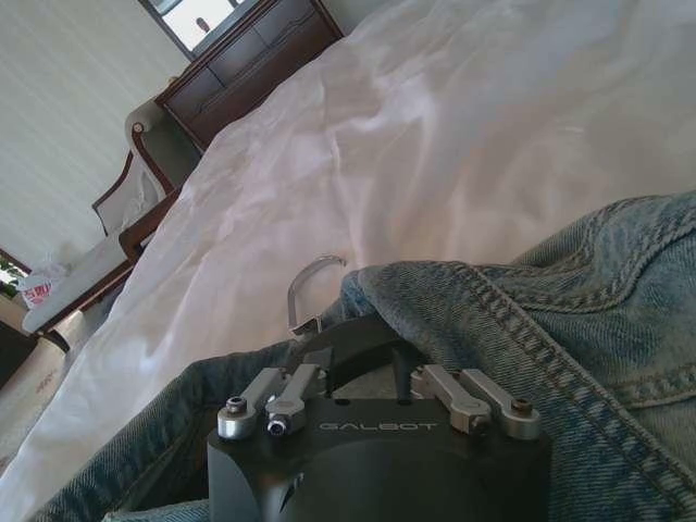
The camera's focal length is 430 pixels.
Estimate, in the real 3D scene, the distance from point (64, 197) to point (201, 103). About 152cm.
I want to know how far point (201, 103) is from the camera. Estimated at 267cm.
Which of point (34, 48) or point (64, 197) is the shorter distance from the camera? It looks like point (34, 48) is nearer.
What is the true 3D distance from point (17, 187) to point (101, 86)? approx 108cm
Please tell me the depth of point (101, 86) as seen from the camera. Looks like 295cm.
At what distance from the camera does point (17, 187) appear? Maybe 323cm.
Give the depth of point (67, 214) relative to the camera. I'd estimate 338cm.
